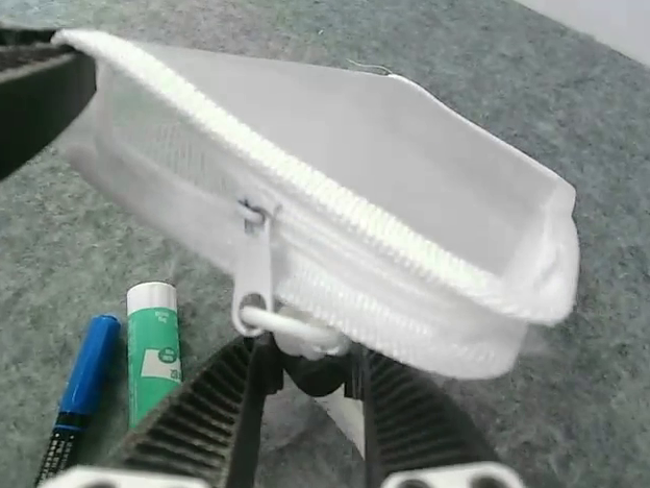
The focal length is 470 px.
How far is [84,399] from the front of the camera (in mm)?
179

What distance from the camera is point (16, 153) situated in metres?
0.10

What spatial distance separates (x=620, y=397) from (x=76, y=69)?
0.738ft

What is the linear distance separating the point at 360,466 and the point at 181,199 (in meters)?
0.12

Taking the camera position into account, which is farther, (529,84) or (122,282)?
(529,84)

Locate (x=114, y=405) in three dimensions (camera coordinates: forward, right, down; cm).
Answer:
(18.7, -8.3, 6.3)

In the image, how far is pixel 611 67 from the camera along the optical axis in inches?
12.06

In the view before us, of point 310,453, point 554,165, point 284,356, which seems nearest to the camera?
point 284,356

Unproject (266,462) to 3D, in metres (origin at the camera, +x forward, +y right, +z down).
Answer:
(0.178, -0.022, 0.082)

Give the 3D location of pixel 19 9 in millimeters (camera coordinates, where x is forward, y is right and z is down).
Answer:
(313, -202, -155)

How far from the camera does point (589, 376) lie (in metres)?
0.20

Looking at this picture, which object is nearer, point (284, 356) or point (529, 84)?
point (284, 356)

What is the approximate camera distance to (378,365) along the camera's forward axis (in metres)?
0.11

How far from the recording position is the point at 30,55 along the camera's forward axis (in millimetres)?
101

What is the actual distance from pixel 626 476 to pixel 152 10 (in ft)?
1.20

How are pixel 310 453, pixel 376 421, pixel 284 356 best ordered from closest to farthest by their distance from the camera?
pixel 376 421 < pixel 284 356 < pixel 310 453

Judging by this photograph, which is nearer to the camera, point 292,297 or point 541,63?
point 292,297

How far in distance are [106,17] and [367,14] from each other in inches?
6.83

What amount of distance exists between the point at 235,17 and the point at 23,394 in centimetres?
25.6

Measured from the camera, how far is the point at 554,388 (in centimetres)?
19.5

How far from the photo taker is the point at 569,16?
0.32 metres

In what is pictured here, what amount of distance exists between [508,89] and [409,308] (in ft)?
0.78

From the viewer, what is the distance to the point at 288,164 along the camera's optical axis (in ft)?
0.33
